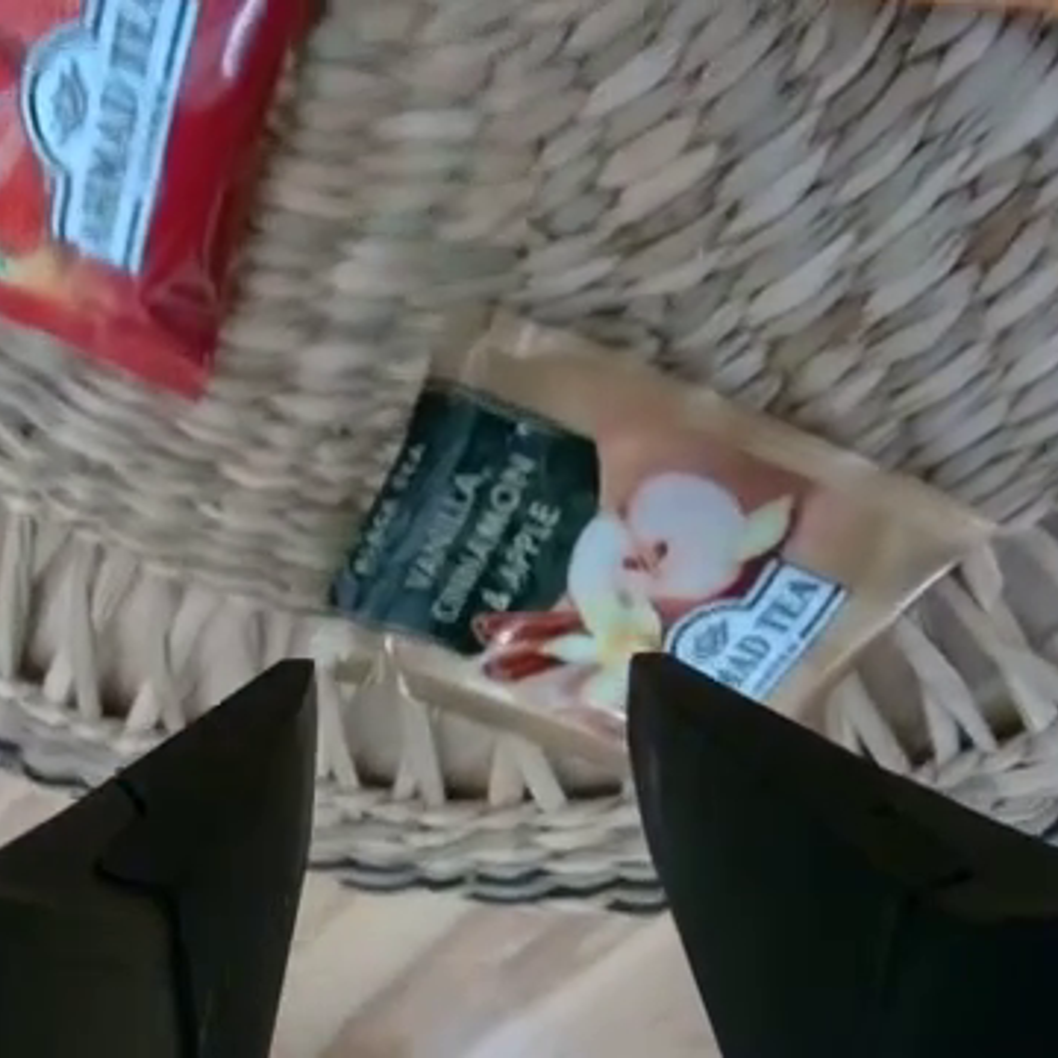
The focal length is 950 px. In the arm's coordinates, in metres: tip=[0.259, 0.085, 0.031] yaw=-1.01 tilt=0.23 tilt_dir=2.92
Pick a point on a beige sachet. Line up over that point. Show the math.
Beige sachet: at (650, 559)
Going straight down, the gripper lands at: (497, 567)
Error right in the image ≈ 0.022 m
Error up in the image ≈ 0.003 m
Image right, in the arm's axes = (cos(yaw), sin(yaw)) = (cos(-1.01), sin(-1.01)) = (0.532, -0.847)
Image up, in the arm's axes = (-sin(yaw), cos(yaw)) = (0.847, 0.532)
Move = error right * image right + error up * image up = 0.022 * (0.532, -0.847) + 0.003 * (0.847, 0.532) = (0.014, -0.017) m
New position = tip + move = (0.259, 0.085) + (0.014, -0.017) = (0.273, 0.068) m
Length of the move = sqrt(0.014^2 + (-0.017)^2) = 0.022 m
Lined up to begin with (within 0.02 m)? 0.022 >= 0.02, so no
